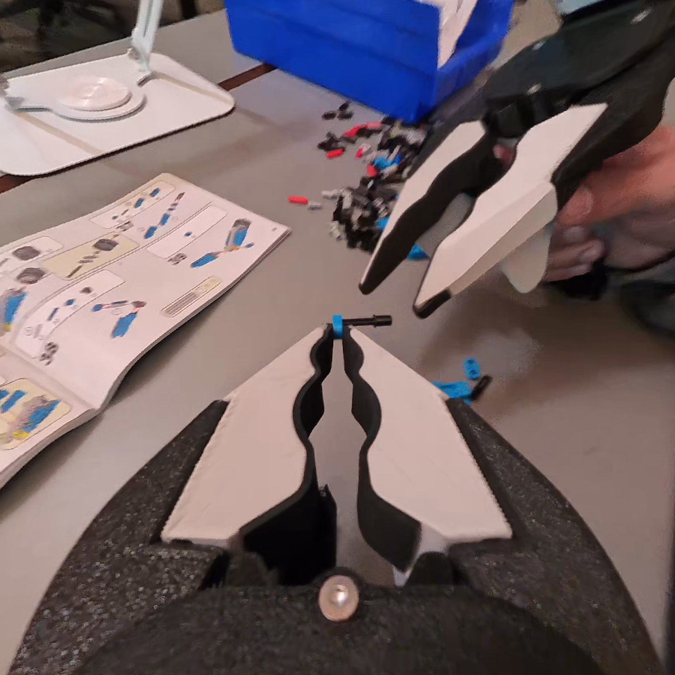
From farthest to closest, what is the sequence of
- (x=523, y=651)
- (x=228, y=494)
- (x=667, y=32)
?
(x=667, y=32)
(x=228, y=494)
(x=523, y=651)

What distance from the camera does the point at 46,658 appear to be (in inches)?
1.82

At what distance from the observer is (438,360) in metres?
0.237

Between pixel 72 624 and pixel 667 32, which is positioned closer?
pixel 72 624

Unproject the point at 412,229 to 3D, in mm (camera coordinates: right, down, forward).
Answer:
(36, -50, 175)

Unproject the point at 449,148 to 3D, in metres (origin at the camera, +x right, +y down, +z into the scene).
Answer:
(0.056, -0.092, 0.184)

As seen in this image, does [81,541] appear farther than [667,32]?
No

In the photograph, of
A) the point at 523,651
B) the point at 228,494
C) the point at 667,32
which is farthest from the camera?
the point at 667,32

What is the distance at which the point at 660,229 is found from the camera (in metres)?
0.199

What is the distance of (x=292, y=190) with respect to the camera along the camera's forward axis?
0.331 m

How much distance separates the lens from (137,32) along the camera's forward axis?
1.291 feet

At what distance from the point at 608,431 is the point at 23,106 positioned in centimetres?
54.4

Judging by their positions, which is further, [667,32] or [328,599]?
[667,32]

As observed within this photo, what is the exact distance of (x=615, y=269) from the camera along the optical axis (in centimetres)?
23.7

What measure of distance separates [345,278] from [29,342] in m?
0.197

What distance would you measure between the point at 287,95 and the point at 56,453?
42.5 cm

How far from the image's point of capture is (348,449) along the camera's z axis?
196 mm

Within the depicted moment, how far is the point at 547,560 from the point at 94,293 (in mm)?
258

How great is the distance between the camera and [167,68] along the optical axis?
1.423 ft

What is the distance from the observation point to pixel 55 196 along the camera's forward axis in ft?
0.972

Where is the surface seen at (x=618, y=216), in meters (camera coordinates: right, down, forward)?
(0.144, -0.061, 0.187)

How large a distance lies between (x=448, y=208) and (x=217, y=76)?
40.2cm

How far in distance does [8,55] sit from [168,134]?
90.83 inches
